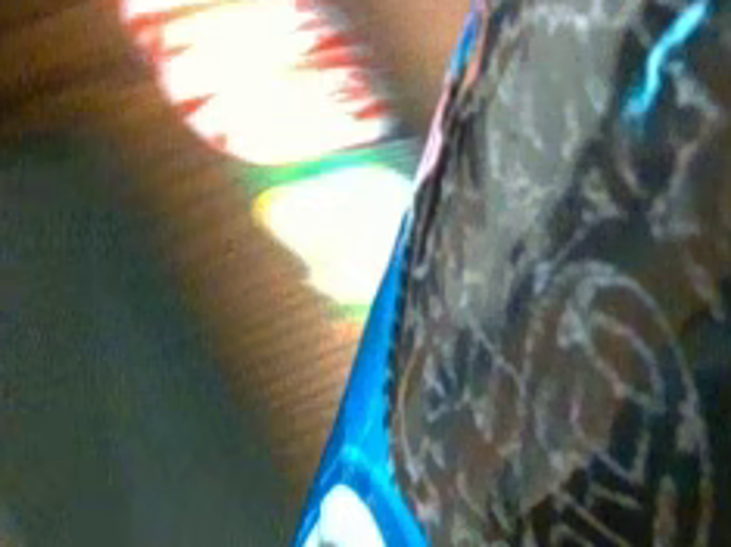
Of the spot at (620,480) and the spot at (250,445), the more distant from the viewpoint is the spot at (250,445).
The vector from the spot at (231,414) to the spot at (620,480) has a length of 7 in.
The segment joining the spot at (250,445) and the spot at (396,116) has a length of 3 in.
